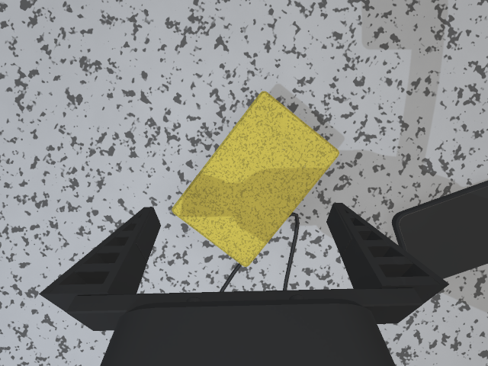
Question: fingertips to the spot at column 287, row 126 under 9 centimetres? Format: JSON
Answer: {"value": true}

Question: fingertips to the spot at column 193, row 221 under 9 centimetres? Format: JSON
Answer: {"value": true}

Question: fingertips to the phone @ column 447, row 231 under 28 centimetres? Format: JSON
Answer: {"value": true}

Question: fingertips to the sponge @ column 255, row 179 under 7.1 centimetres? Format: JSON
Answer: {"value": true}

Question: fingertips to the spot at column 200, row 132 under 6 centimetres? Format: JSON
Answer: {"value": false}

